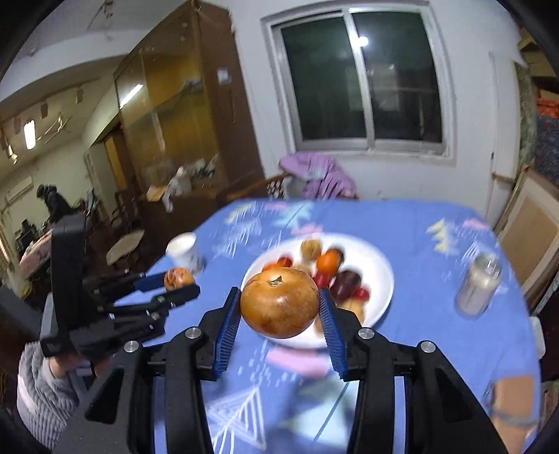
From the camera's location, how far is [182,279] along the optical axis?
20.7 centimetres

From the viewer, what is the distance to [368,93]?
3.518ft

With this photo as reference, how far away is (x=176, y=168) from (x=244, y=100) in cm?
76.3

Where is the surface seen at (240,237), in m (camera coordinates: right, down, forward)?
(-0.110, -0.002, 0.582)

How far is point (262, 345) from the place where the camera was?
0.970ft

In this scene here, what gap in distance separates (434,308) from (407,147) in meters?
1.284

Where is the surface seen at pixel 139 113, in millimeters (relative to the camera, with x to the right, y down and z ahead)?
(-1170, -1030, 1269)

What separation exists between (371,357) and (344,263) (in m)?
0.355

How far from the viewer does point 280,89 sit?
4.113 feet

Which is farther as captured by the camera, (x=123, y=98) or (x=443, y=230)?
(x=123, y=98)

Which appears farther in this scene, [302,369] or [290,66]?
[290,66]

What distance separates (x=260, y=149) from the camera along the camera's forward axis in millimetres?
1526

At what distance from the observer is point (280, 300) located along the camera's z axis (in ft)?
0.343

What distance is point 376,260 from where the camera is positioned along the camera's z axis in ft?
1.196

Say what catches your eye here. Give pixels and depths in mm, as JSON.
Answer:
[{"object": "brown-orange fruit", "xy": [280, 301], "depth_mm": 104}]

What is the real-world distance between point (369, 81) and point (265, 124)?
80.3cm

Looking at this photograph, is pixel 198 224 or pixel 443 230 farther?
pixel 198 224

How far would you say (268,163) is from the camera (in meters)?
1.570
